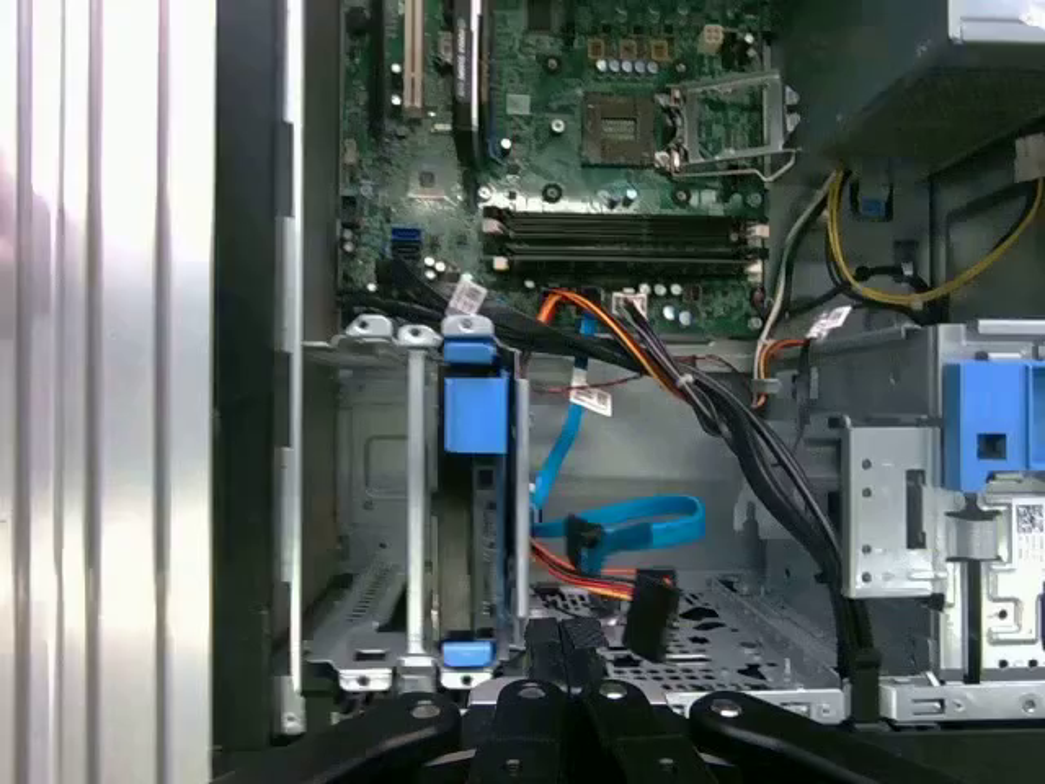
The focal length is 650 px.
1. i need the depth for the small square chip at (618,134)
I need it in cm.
38.0 cm
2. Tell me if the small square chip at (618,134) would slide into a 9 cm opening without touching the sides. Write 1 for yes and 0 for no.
1
